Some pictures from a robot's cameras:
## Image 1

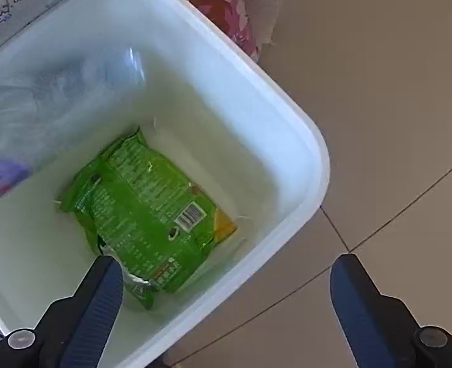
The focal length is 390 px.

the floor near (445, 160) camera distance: 51 cm
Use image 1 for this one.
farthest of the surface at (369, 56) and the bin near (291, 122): The surface at (369, 56)
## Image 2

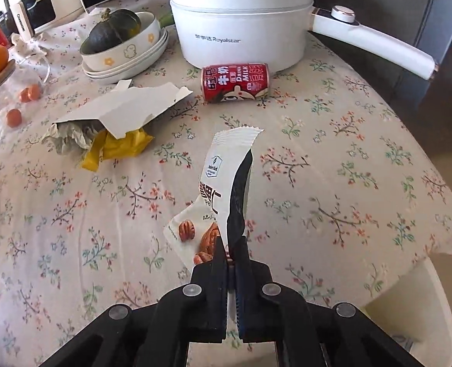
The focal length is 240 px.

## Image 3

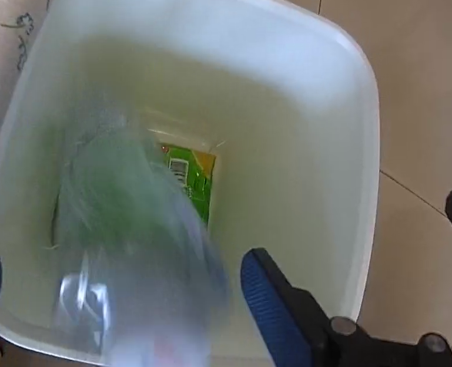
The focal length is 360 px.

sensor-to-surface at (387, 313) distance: 58 cm
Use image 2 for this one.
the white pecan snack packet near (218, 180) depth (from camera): 12 cm
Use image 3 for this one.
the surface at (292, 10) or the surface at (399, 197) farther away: The surface at (399, 197)
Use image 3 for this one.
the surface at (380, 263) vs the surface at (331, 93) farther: The surface at (380, 263)
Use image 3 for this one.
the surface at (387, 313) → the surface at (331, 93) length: 49 cm
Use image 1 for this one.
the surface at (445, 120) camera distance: 52 cm
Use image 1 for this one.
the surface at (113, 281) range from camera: 11 cm
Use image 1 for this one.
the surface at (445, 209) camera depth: 49 cm
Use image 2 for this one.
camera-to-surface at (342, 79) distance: 33 cm
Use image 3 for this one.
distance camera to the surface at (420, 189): 64 cm
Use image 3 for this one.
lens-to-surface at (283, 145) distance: 30 cm
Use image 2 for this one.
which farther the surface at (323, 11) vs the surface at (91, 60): The surface at (91, 60)
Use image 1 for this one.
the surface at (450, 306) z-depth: 46 cm
